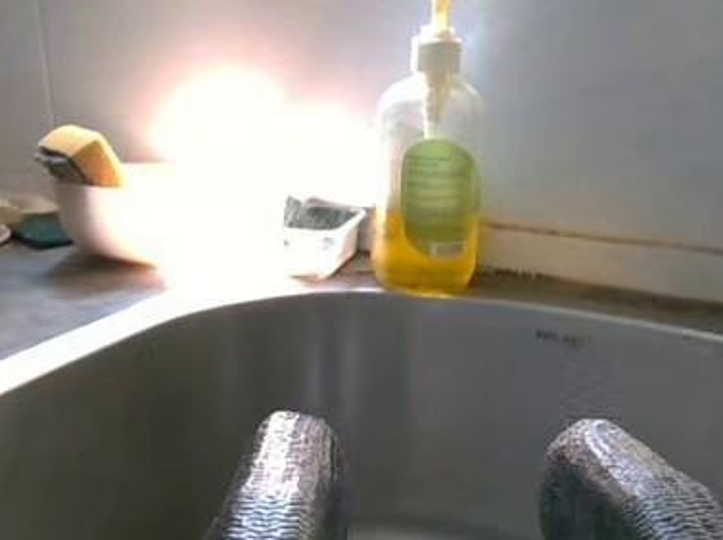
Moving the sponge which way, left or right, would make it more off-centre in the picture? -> left
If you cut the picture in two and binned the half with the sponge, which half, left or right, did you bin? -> left
